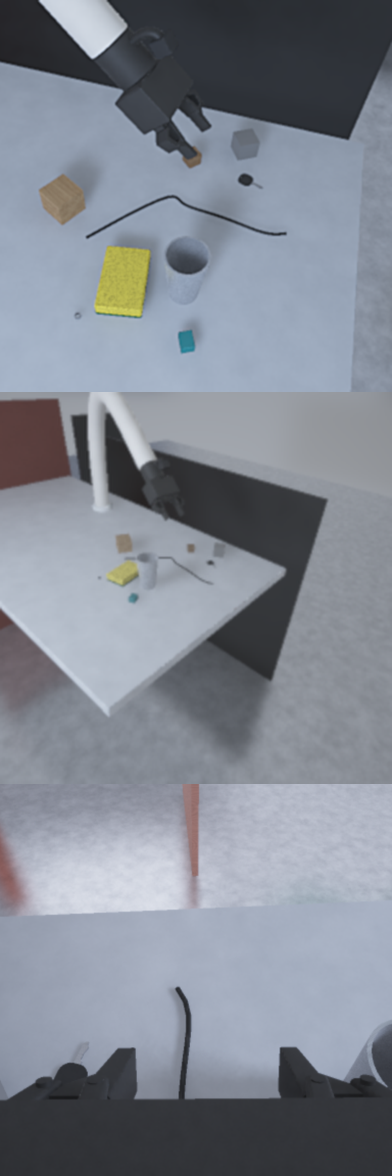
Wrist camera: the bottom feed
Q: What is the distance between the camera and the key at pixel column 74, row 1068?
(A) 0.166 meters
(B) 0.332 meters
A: (B) 0.332 meters
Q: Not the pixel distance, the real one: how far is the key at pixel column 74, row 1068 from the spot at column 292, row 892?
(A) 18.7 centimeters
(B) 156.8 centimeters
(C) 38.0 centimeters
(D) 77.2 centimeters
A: (B) 156.8 centimeters
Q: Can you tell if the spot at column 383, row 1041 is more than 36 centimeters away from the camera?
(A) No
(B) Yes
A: (A) No
